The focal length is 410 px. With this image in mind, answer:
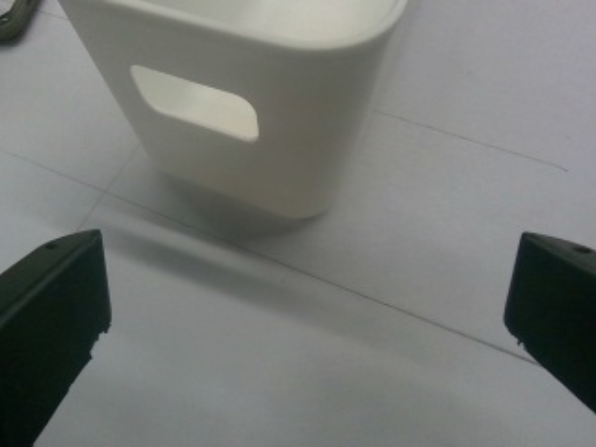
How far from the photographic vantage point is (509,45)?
23.4cm

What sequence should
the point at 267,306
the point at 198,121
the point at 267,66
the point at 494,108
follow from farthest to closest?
1. the point at 494,108
2. the point at 267,306
3. the point at 198,121
4. the point at 267,66

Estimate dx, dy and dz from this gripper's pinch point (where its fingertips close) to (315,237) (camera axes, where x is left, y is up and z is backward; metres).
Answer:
(-0.007, 0.000, -0.062)

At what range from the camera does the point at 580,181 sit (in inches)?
7.66

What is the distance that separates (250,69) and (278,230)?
88mm

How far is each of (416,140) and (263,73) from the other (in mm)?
124

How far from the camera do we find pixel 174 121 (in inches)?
5.30

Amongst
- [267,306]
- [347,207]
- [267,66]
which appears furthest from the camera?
[347,207]

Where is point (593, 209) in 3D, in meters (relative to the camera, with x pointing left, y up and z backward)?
(-0.130, 0.006, -0.188)

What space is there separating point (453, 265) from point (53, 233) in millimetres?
172

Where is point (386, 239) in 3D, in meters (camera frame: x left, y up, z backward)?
(-0.037, -0.007, -0.176)

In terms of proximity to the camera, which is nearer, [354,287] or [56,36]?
[354,287]

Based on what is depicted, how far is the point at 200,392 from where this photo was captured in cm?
14.5

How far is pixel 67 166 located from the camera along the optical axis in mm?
185

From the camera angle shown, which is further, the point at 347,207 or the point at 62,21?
the point at 62,21

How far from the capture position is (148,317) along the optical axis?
0.510ft

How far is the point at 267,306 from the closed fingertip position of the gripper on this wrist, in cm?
5.6

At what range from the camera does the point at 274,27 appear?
9.08 inches

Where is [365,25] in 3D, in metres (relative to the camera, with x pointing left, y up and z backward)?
(-0.039, 0.115, -0.237)

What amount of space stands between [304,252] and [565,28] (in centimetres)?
20.7

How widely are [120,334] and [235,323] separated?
0.045 metres

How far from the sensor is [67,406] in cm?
13.9

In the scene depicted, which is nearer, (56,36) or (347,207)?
(347,207)

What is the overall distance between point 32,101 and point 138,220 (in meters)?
0.098

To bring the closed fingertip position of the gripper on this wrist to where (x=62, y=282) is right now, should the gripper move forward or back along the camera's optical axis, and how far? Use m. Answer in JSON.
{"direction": "back", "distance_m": 0.041}

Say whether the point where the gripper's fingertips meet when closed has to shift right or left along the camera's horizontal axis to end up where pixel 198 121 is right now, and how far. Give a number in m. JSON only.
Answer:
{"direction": "left", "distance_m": 0.033}

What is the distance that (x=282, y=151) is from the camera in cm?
12.5
